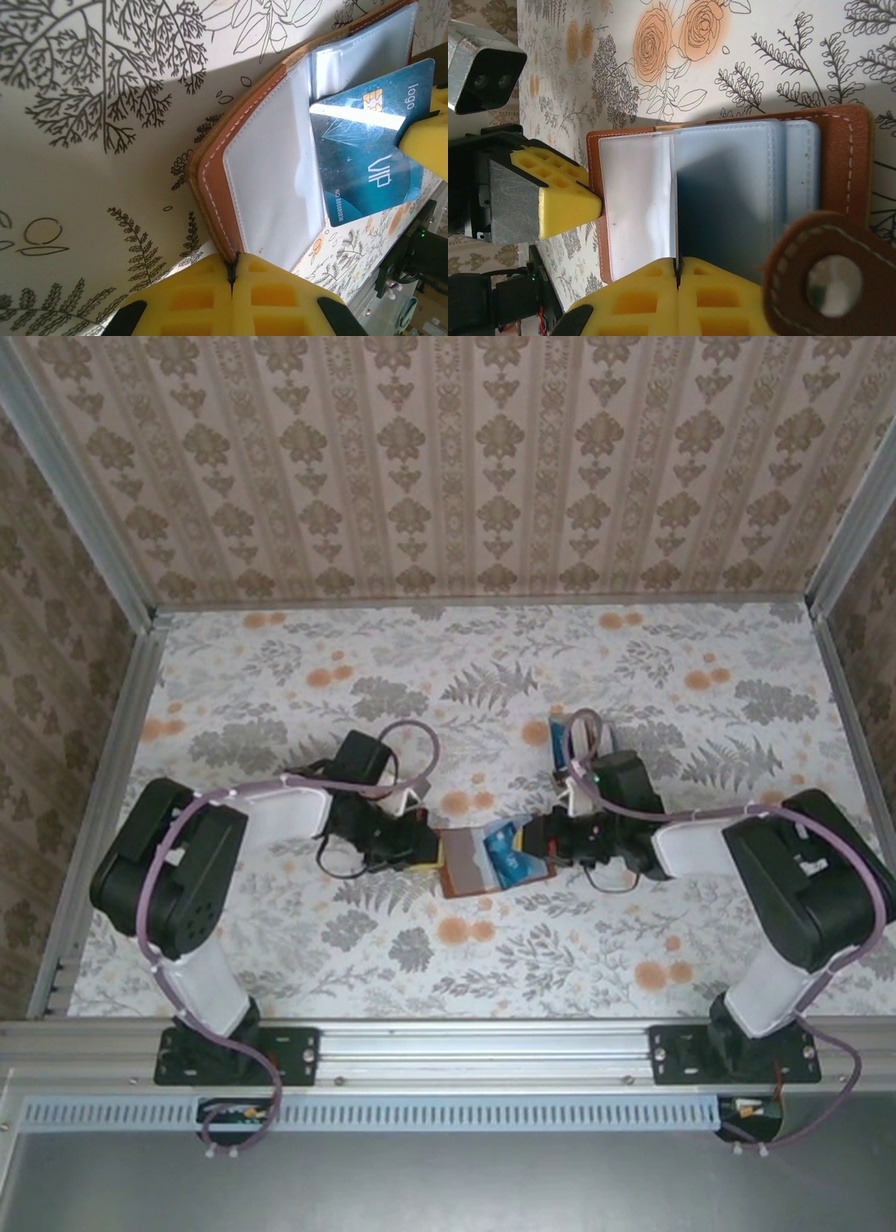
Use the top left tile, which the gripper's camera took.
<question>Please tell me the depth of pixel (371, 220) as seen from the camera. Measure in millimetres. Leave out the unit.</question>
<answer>252</answer>
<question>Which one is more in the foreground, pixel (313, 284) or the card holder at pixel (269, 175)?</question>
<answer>pixel (313, 284)</answer>
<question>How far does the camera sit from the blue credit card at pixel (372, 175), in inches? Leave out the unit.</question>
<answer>5.4</answer>
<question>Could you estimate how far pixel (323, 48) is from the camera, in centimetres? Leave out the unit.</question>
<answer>10.4</answer>
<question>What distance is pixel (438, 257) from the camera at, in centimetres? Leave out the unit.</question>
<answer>37.1</answer>
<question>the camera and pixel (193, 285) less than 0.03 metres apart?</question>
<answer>No</answer>
